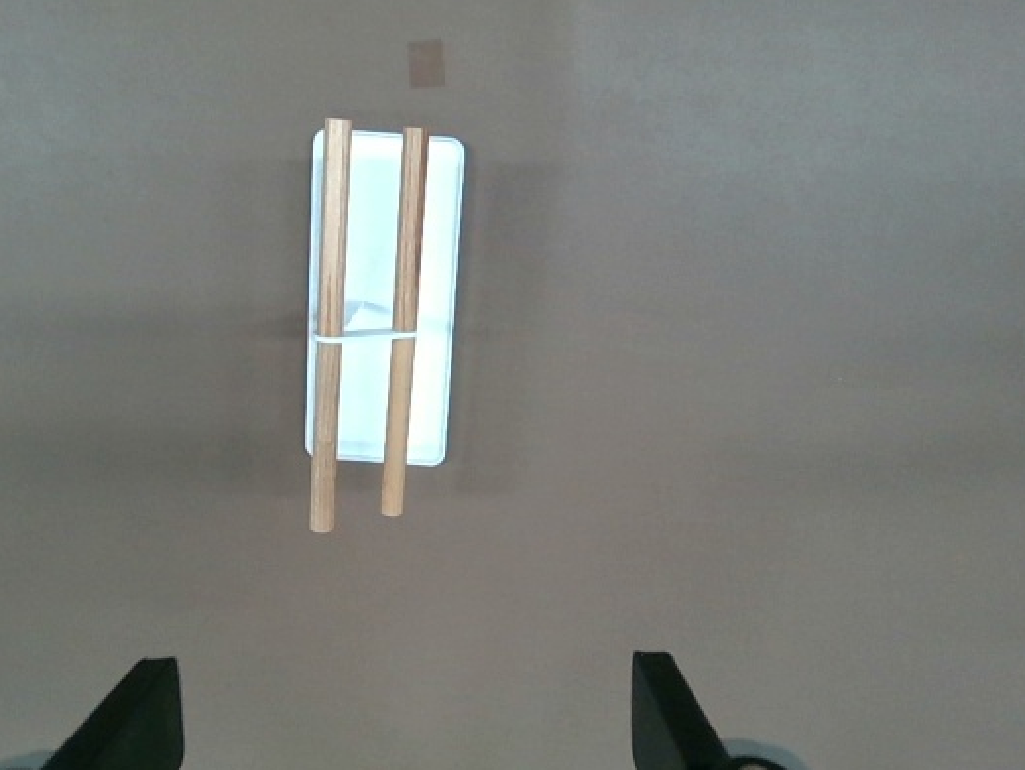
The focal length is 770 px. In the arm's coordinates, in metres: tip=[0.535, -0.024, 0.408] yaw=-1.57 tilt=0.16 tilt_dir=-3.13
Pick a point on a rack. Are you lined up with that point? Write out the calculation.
Rack: at (435, 274)
Going straight down, the gripper lands at: (442, 329)
Error right in the image ≈ -0.005 m
Error up in the image ≈ 0.039 m
Image right, in the arm's axes = (cos(yaw), sin(yaw)) = (cos(-1.57), sin(-1.57)) = (0.001, -1.000)
Image up, in the arm's axes = (-sin(yaw), cos(yaw)) = (1.000, 0.001)
Move = error right × image right + error up × image up = -0.005 × (0.001, -1.000) + 0.039 × (1.000, 0.001) = (0.039, 0.005) m
Target = tip + move = (0.535, -0.024) + (0.039, 0.005) = (0.574, -0.019) m
Length of the move = √(0.039² + 0.005²) = 0.039 m
Lined up (within 0.02 m)? 0.039 ≥ 0.02, so no
